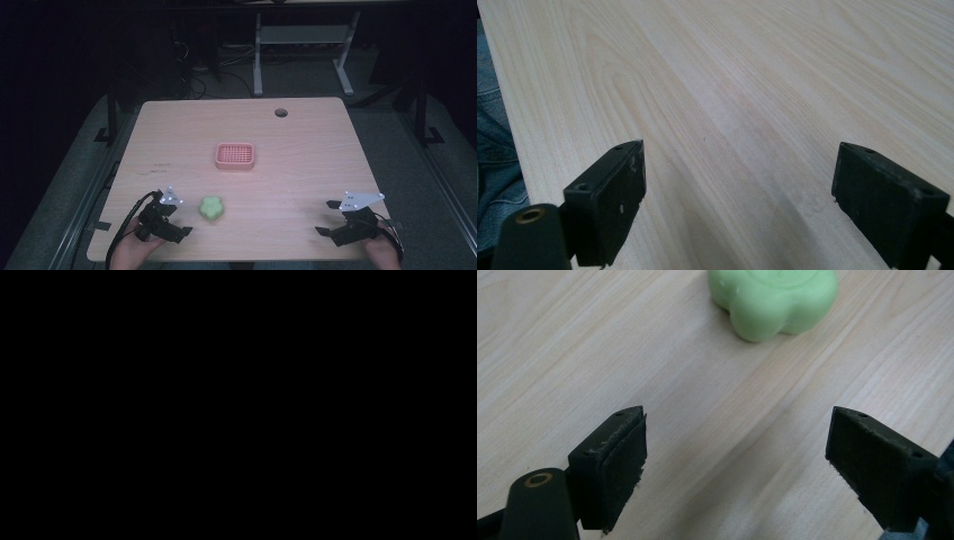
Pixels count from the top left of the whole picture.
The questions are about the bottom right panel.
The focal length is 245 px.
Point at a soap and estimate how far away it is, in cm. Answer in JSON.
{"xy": [773, 301], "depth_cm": 10.9}
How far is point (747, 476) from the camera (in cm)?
12.8
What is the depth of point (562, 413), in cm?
13.2
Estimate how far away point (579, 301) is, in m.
0.145
